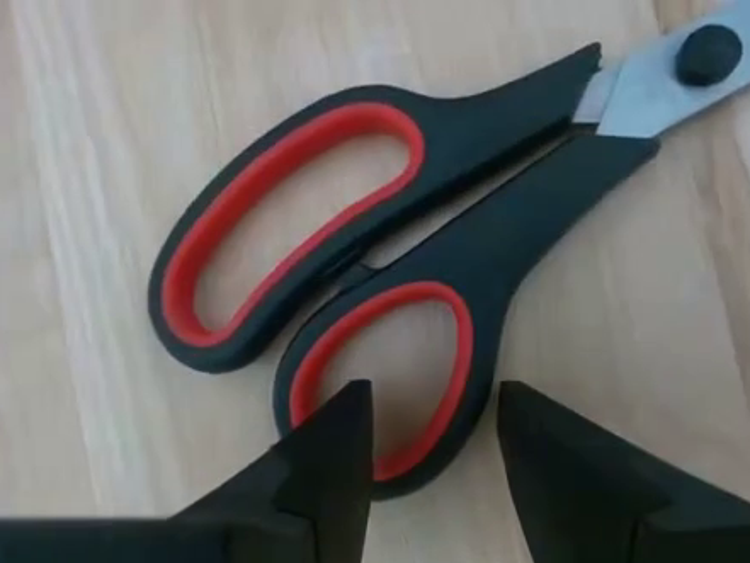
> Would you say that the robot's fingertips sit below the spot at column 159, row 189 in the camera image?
yes
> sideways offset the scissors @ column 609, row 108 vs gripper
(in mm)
30 mm right
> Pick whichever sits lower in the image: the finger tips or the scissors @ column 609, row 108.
the finger tips
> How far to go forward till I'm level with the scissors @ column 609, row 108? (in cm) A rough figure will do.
1 cm
